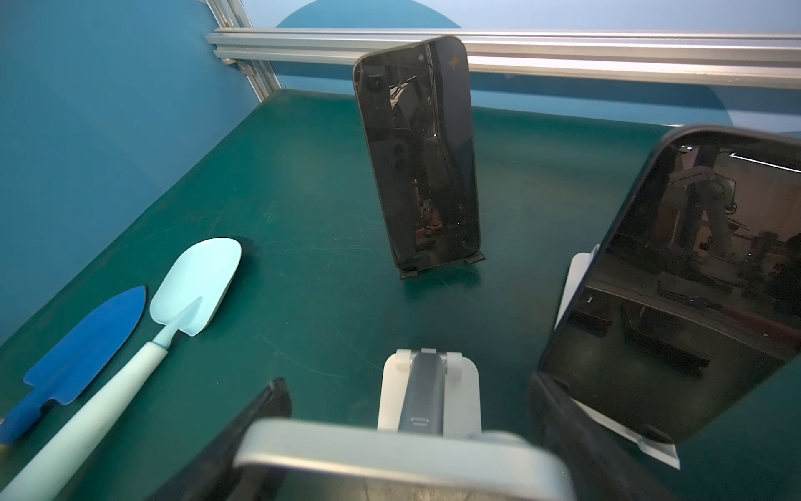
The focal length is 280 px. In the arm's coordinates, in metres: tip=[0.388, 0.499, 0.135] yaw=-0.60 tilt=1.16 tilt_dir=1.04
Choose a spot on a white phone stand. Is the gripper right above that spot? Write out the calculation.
White phone stand: at (391, 391)
Spot straight below the gripper: (415, 416)
Offset right in the image ≈ -0.021 m
Offset up in the image ≈ 0.020 m
Image right, in the arm's axes = (cos(yaw), sin(yaw)) = (cos(-0.60), sin(-0.60)) = (0.825, -0.565)
Image up, in the arm's axes = (-sin(yaw), cos(yaw)) = (0.565, 0.825)
Move = offset right × image right + offset up × image up = -0.021 × (0.825, -0.565) + 0.020 × (0.565, 0.825) = (-0.006, 0.028) m
New position = tip + move = (0.388, 0.499) + (-0.006, 0.028) = (0.382, 0.527) m
Distance to move = √((-0.006)² + 0.028²) = 0.029 m
Lined up (within 0.02 m)? 0.029 ≥ 0.02, so no
